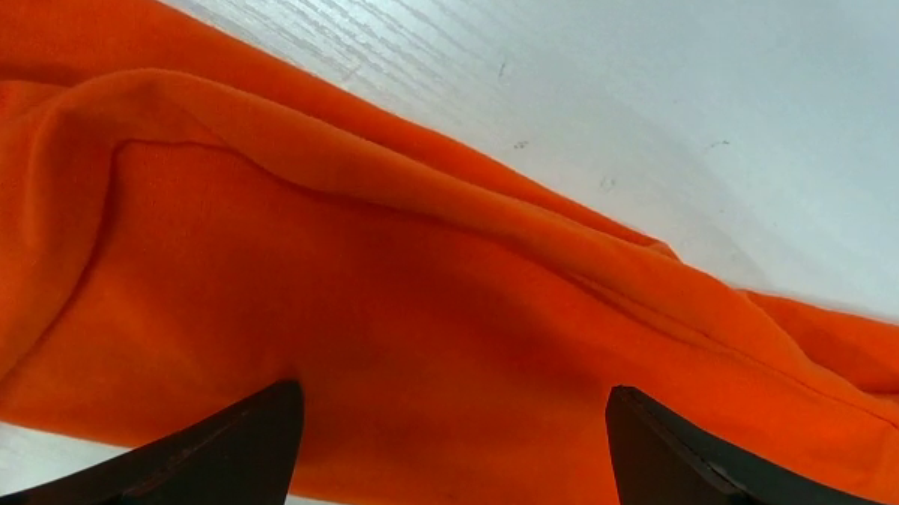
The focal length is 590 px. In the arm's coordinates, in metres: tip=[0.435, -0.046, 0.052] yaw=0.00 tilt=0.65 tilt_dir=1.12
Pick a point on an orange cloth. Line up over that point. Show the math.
Orange cloth: at (221, 227)
Where the gripper would land: (438, 377)
Error right in the picture ≈ -0.051 m
Error up in the picture ≈ 0.044 m
Picture right, in the arm's axes = (cos(yaw), sin(yaw)) = (cos(0.00), sin(0.00)) = (1.000, 0.000)
Picture up, in the arm's axes = (-sin(yaw), cos(yaw)) = (0.000, 1.000)
Move = error right × picture right + error up × picture up = -0.051 × (1.000, 0.000) + 0.044 × (0.000, 1.000) = (-0.051, 0.044) m
Goal = tip + move = (0.435, -0.046) + (-0.051, 0.044) = (0.384, -0.002) m
Length of the move = √((-0.051)² + 0.044²) = 0.067 m
Lined up before moving (within 0.02 m)? 0.067 ≥ 0.02, so no
